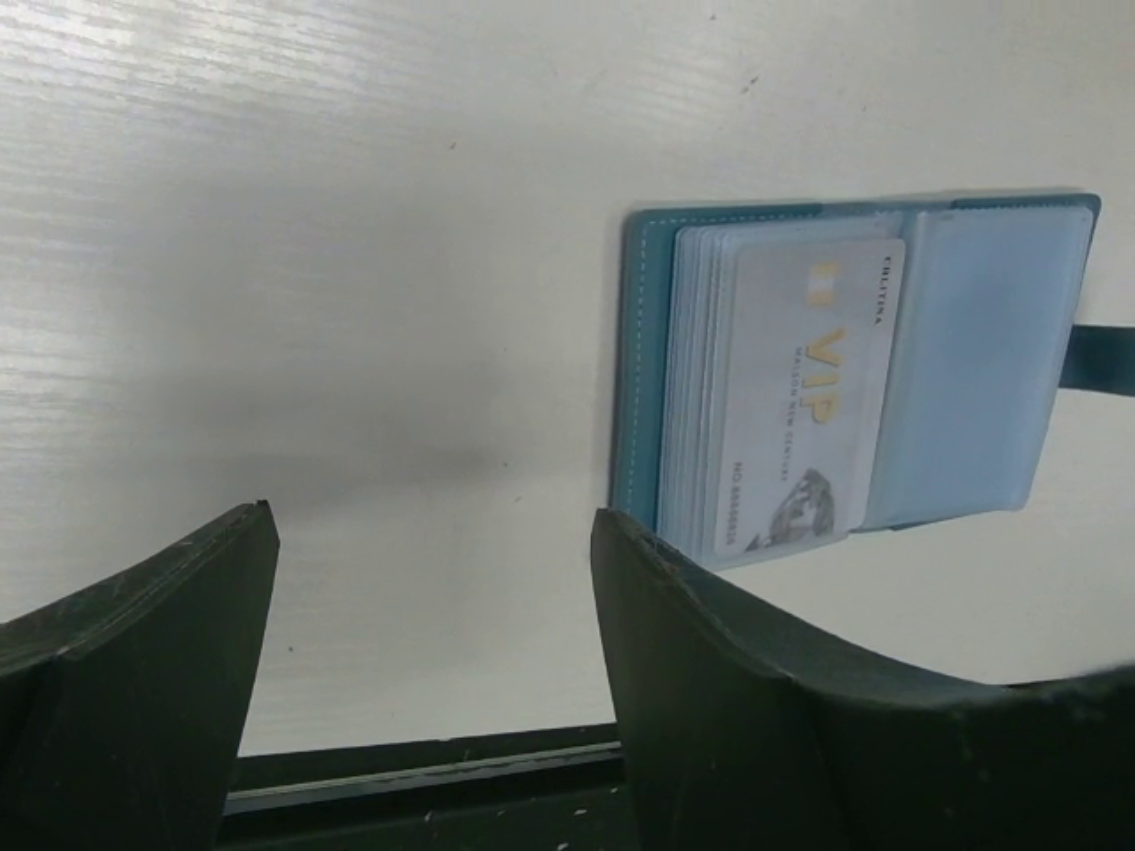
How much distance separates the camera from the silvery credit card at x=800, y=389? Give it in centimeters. It's roughly 20.8 centimeters from the lens.
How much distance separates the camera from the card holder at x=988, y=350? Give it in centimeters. It's roughly 22.5 centimeters from the lens.
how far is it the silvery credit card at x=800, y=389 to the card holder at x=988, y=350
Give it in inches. I get 2.6 inches.
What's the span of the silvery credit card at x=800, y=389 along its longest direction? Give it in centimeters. Looks like 8.8 centimeters.
